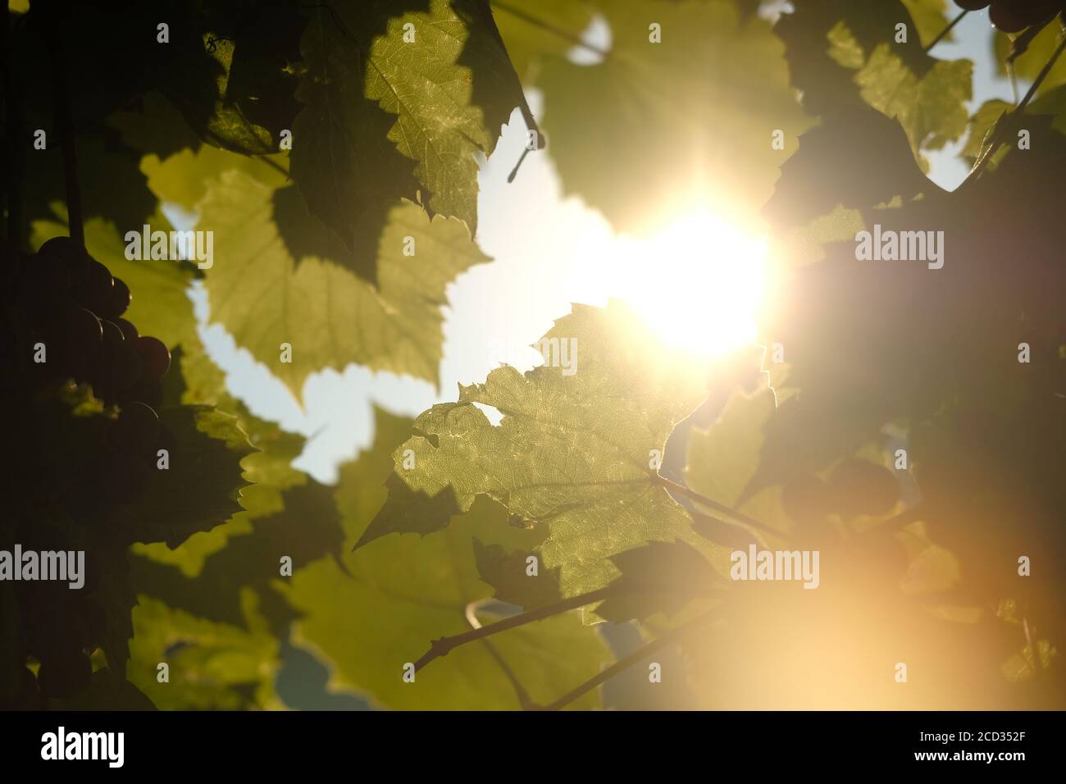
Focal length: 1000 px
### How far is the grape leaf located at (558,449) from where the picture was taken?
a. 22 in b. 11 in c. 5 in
b

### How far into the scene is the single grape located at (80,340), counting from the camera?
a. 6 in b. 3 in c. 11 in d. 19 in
c

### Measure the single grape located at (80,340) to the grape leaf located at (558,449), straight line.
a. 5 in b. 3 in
a

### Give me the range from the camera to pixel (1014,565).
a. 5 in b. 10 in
b

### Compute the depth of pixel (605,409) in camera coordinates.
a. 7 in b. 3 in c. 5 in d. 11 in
d

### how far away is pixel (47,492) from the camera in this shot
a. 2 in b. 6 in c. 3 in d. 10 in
d

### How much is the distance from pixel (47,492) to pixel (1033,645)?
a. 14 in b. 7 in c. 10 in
c

